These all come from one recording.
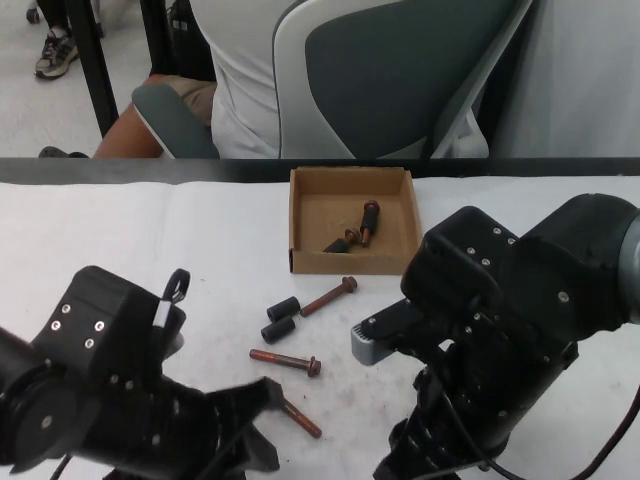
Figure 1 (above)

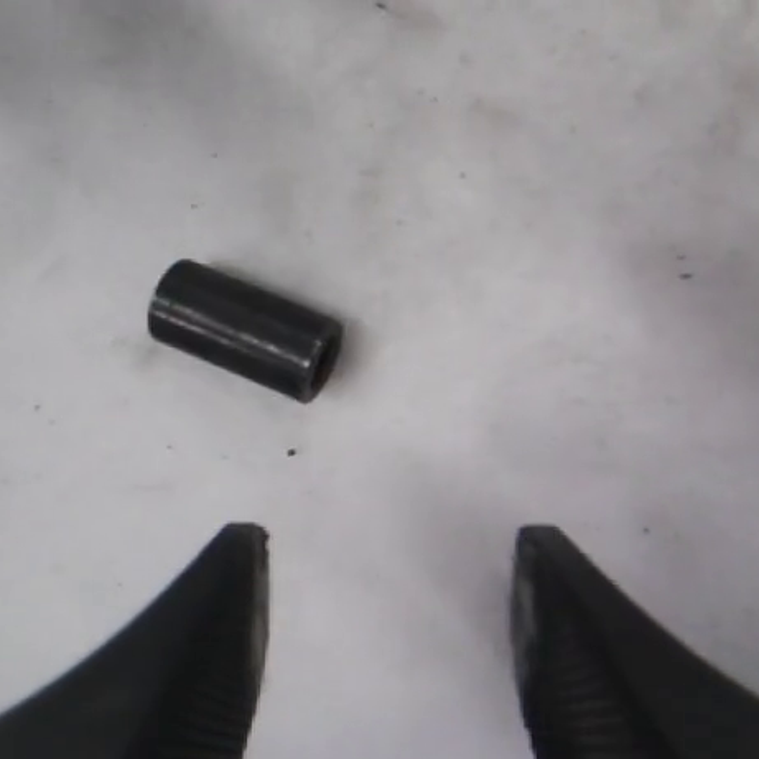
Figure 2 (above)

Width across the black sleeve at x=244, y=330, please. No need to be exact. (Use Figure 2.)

17 mm

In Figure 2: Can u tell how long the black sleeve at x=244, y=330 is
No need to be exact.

37 mm

